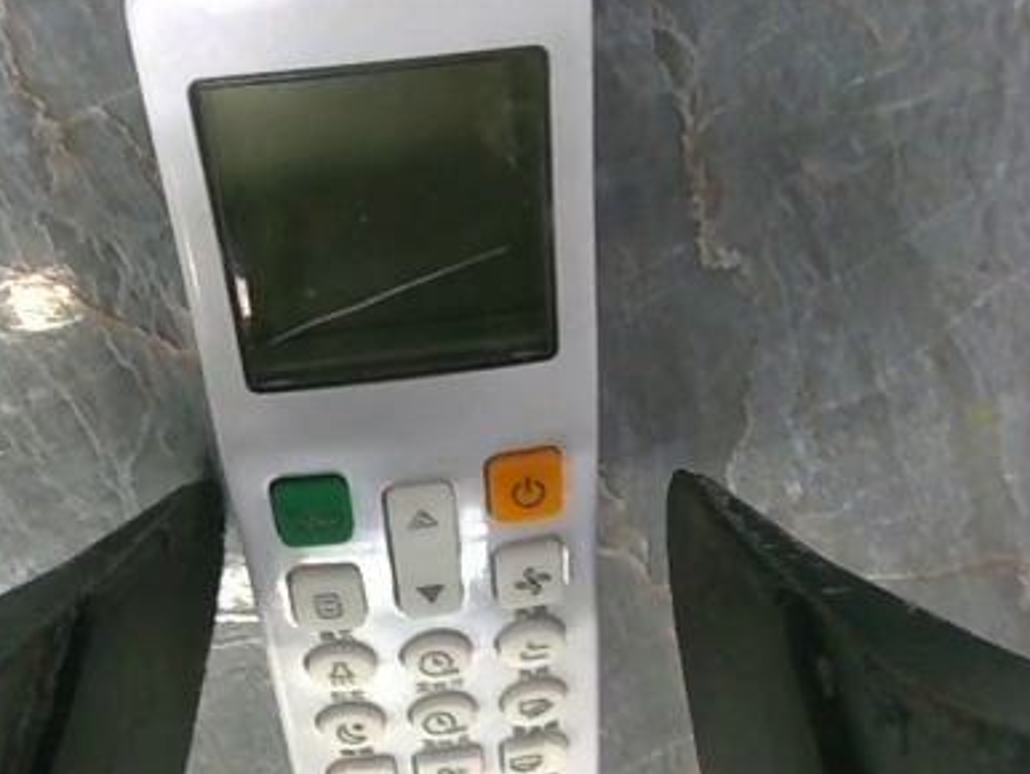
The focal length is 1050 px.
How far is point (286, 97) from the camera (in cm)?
10.5
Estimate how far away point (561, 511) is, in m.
0.13
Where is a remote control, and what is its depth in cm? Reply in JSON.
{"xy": [364, 57], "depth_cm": 10.4}
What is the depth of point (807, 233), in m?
0.14
